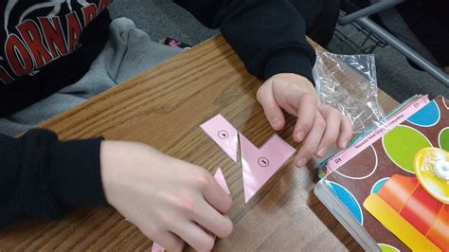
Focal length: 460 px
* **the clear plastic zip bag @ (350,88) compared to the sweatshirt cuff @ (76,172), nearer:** The sweatshirt cuff.
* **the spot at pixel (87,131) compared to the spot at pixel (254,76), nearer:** The spot at pixel (87,131).
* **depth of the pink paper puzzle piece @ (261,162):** 58 centimeters.
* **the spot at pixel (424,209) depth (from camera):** 56 centimeters.
